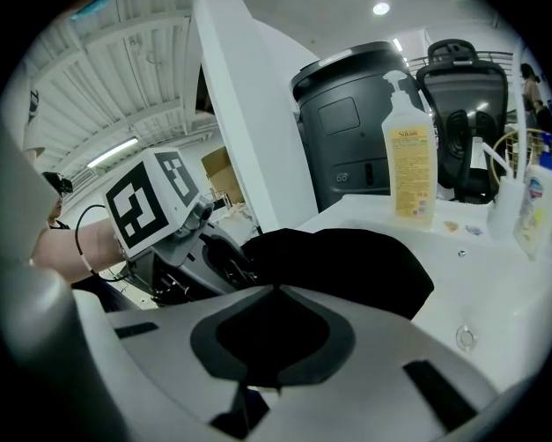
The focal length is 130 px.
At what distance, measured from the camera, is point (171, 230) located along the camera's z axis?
0.282 feet

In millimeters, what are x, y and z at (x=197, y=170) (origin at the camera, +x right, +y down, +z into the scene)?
(-2119, -1365, 3182)

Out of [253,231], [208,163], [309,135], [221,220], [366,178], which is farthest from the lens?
[208,163]

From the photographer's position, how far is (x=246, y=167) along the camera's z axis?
533mm

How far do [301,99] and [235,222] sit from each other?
71.9 cm

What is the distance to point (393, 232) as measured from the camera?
0.242m

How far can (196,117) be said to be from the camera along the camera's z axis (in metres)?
2.183

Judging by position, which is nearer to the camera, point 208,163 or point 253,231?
point 253,231

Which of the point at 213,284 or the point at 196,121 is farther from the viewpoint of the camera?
the point at 196,121

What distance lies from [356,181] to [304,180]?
22.2cm

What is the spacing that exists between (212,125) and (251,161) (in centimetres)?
339.2

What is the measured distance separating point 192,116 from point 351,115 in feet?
10.504

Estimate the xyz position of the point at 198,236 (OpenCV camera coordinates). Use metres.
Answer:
(-0.089, 0.018, 0.140)

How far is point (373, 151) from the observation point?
395 millimetres

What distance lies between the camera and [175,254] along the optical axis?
10.1 cm

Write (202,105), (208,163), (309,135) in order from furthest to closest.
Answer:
(202,105) > (208,163) > (309,135)

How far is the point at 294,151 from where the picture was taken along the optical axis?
1.700ft

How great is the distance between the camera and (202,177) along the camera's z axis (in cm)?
323.0

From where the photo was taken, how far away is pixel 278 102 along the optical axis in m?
0.441

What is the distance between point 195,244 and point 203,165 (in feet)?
4.843

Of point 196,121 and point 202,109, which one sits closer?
point 202,109

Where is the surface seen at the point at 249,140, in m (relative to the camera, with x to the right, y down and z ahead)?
(-0.093, -0.284, 0.423)

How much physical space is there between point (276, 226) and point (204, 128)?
141.57 inches
